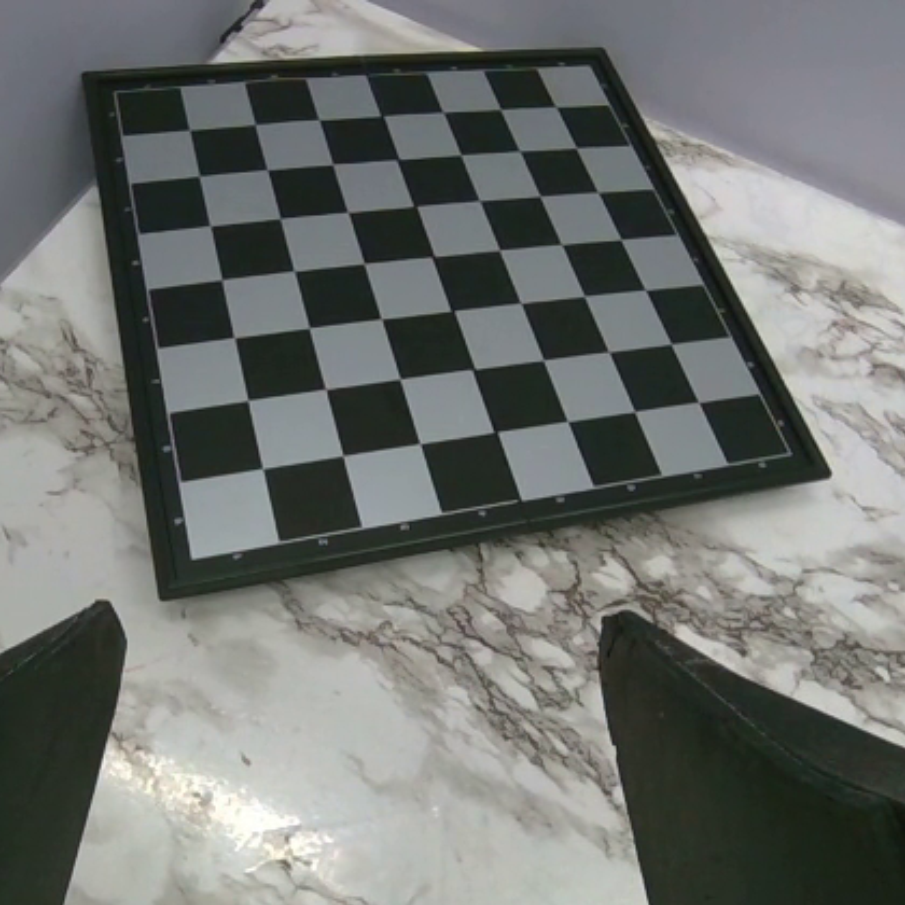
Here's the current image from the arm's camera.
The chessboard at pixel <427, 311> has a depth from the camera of 16.3 in.
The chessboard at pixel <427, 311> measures 12.3 in across.
